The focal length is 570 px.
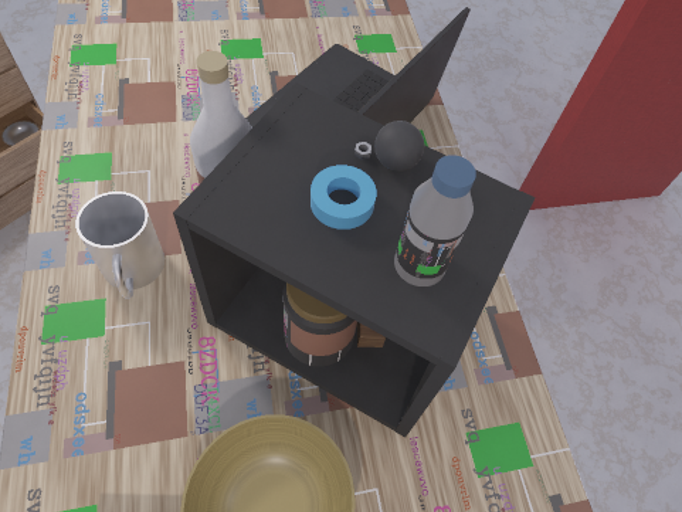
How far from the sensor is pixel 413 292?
0.505m

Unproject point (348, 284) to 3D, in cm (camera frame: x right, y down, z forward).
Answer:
(0.7, 2.5, 50.4)

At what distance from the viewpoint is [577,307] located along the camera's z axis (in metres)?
1.682

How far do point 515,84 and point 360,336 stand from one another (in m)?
1.778

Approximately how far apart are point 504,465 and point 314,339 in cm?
28.1

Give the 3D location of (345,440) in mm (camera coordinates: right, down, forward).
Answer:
(6, 219, 683)

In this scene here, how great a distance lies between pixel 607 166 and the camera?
5.573 ft

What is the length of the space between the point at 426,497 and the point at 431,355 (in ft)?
0.868

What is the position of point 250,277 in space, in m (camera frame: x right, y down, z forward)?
(-0.120, 0.028, 0.763)

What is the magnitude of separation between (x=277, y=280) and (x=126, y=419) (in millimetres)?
242

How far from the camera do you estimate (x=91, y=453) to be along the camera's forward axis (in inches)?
25.98

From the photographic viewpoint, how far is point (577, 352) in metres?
1.607

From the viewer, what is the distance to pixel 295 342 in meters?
0.665

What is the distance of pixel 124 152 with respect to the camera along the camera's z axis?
2.869 feet

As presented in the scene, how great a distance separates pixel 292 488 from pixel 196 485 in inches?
4.21

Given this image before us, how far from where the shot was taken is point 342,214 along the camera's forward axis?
51.8 cm

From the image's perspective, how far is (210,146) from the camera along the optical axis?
632 mm
